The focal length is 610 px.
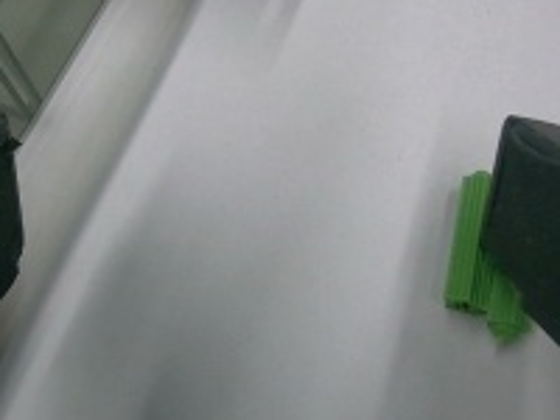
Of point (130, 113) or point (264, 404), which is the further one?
point (130, 113)

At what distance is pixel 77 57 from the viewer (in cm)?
13.4

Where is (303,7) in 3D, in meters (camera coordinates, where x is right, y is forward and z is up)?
(0.005, 0.137, 0.046)

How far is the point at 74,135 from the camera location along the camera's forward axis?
125 mm

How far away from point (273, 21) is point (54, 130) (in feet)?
0.178

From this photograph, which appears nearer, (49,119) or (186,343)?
(186,343)

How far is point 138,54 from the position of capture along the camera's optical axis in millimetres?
133

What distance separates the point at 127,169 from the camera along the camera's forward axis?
0.121m

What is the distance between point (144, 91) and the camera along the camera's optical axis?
12.9cm

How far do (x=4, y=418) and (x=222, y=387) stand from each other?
3.8 centimetres

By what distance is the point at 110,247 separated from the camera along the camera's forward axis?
115 mm

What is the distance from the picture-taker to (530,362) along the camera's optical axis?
0.104m

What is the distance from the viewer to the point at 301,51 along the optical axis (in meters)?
0.132

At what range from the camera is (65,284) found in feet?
0.367

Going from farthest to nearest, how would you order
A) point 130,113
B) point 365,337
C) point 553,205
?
1. point 130,113
2. point 365,337
3. point 553,205

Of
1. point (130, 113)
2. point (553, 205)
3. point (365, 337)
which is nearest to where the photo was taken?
point (553, 205)

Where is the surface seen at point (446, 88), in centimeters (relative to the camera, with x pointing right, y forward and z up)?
(3.3, 12.6, 2.5)

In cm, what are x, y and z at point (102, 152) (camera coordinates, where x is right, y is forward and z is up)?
(-3.7, 12.3, 1.2)

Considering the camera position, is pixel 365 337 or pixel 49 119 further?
pixel 49 119

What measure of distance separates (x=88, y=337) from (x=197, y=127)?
47 mm

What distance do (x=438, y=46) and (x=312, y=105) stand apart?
3.0cm

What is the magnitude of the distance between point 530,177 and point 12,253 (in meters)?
0.077
